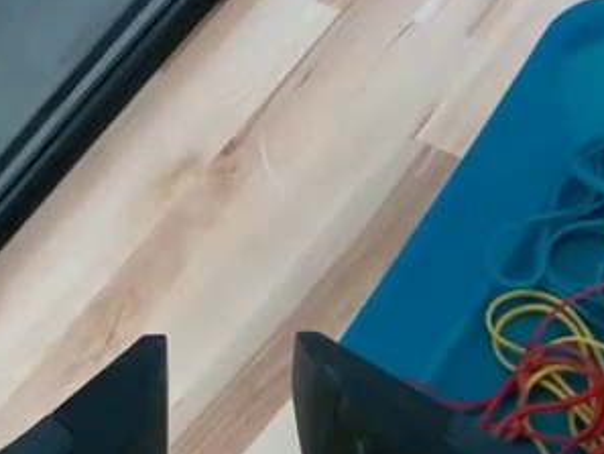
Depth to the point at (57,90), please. 197.9 centimeters.
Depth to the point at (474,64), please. 34.7 centimeters.
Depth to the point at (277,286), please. 32.2 centimeters.
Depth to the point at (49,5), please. 225.7 centimeters.
